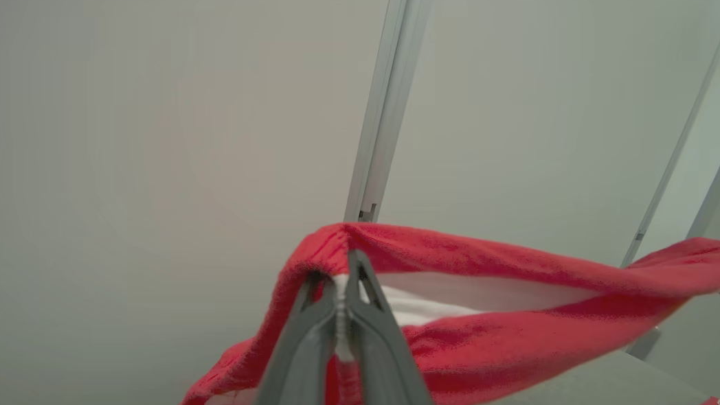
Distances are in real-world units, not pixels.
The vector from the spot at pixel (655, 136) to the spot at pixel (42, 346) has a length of 122.6 centimeters.
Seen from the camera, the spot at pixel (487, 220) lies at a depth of 64.3 centimeters.
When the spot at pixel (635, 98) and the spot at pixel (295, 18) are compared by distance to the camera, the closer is the spot at pixel (295, 18).
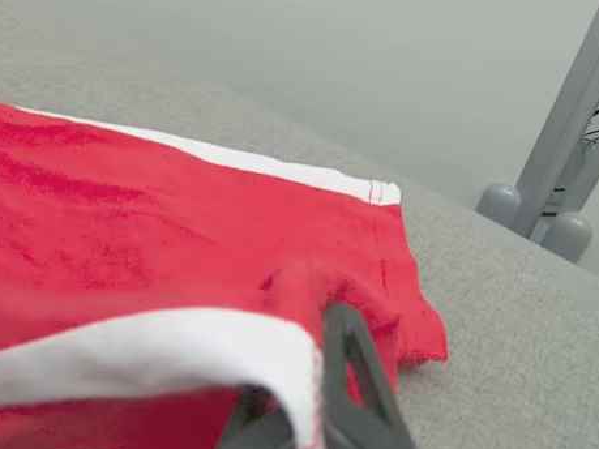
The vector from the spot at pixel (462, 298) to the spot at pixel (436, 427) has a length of 8.2 centimeters.
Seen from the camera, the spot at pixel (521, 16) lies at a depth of 54.2 centimeters.
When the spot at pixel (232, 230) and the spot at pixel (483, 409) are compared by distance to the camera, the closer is the spot at pixel (483, 409).
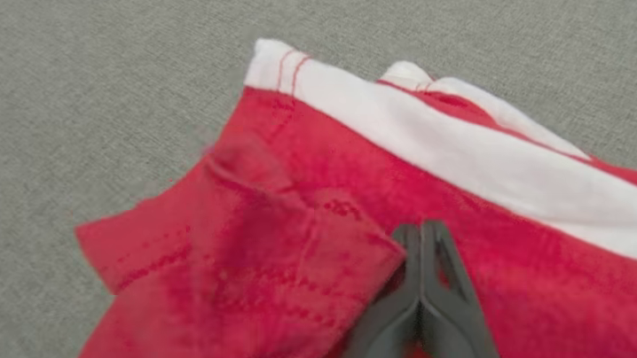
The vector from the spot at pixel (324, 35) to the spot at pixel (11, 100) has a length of 14.9 centimeters.
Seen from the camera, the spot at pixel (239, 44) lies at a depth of 22.7 centimeters.
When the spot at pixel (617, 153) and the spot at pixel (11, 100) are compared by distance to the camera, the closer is the spot at pixel (617, 153).
